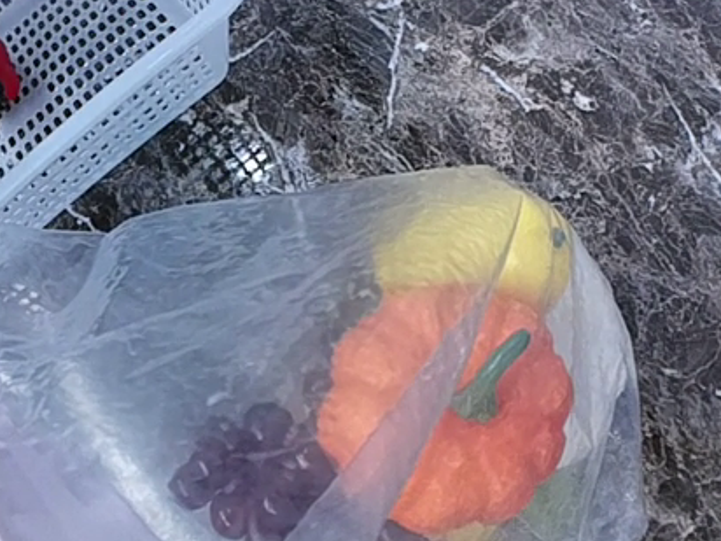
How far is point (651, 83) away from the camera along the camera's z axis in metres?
0.353

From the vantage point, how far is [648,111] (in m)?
0.349

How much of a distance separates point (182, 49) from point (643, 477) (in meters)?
0.335

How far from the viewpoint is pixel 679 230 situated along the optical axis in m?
0.332

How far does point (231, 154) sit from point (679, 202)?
0.281 meters

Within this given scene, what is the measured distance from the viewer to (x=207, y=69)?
335 millimetres

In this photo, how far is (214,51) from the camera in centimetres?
32.7

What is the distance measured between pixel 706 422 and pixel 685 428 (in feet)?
0.048

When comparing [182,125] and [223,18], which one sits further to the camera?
[182,125]

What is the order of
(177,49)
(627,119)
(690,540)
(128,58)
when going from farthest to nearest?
(128,58) > (627,119) > (690,540) > (177,49)

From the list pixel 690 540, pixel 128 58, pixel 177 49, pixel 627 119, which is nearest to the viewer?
pixel 177 49

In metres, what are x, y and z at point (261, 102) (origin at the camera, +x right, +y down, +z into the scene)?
(-0.062, -0.108, 0.371)

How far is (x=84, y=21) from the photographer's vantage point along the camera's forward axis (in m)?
0.396

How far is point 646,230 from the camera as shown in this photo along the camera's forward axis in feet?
1.095

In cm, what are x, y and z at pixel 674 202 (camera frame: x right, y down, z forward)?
(19.5, -4.1, 33.6)

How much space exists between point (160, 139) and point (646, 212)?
311 mm

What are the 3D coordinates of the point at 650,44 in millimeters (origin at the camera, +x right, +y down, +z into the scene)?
(201, -150, 358)

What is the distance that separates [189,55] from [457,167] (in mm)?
166

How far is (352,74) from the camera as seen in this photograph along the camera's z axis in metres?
0.370

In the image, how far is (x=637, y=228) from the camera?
334 mm

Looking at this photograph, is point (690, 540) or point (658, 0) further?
point (658, 0)

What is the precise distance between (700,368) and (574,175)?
13.7 cm
